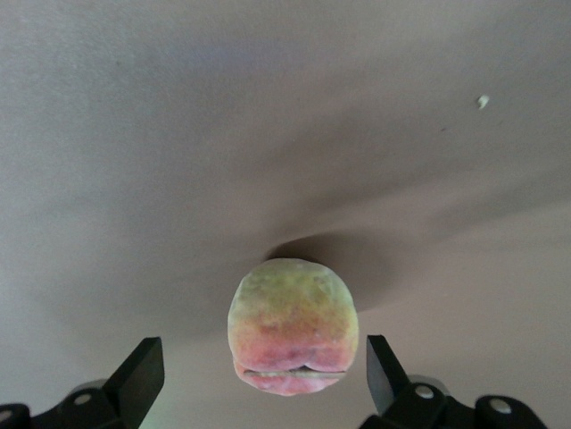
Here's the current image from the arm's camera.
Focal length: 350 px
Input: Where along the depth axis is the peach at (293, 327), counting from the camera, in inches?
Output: 7.1in
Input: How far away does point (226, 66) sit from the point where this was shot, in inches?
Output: 5.9in
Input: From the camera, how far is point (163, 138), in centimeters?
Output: 17.1cm
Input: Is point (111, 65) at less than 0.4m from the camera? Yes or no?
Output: Yes
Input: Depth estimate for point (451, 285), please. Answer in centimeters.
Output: 22.2cm
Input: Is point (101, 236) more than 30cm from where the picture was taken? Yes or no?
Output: No
